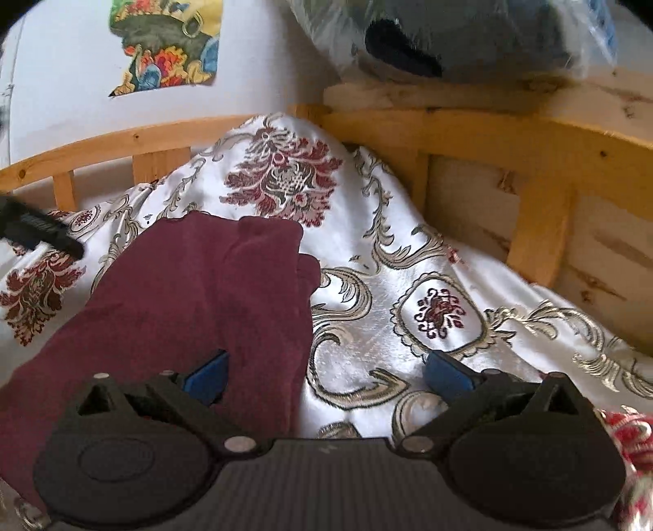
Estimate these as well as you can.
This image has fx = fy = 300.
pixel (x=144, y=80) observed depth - 42.5 centimetres.
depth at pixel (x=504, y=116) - 20.1 centimetres.
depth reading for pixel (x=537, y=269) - 21.0 centimetres.
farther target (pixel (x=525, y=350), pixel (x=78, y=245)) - Pixel (x=78, y=245).
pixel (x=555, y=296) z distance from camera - 19.5 centimetres.
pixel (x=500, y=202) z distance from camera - 25.5 centimetres.
